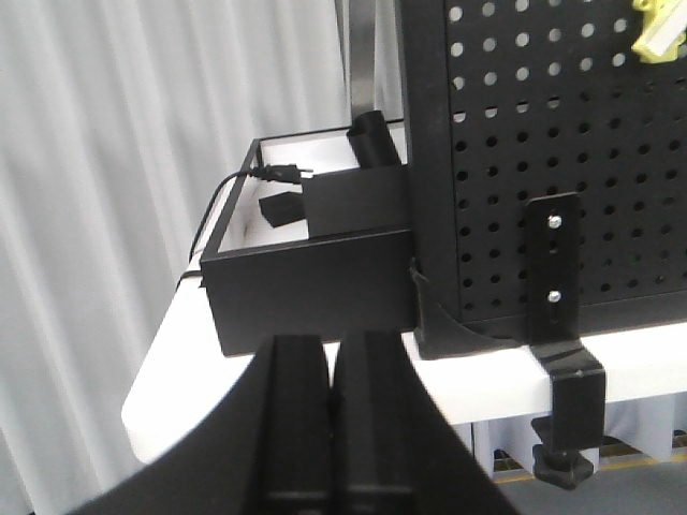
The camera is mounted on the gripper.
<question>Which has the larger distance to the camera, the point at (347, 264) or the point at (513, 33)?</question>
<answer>the point at (347, 264)</answer>
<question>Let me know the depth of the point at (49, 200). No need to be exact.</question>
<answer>1.02 m</answer>
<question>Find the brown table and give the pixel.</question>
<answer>no brown table in view</answer>
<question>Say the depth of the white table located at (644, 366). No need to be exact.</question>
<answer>0.30 m</answer>
